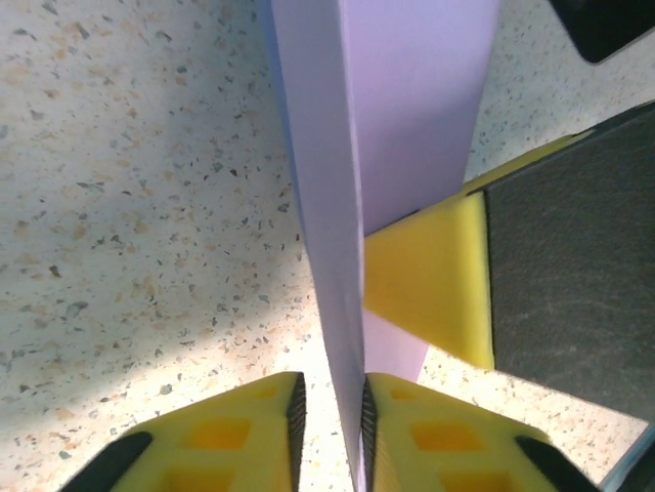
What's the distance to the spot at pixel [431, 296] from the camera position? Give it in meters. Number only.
0.085
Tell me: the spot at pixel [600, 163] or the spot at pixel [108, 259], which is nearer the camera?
spot at pixel [600, 163]
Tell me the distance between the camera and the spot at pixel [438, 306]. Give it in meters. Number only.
0.083
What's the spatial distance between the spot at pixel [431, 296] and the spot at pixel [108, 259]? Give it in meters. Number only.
0.093
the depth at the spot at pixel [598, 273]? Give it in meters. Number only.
0.072
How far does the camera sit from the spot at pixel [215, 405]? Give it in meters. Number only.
0.073
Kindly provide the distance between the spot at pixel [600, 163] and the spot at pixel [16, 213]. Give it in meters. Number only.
0.138
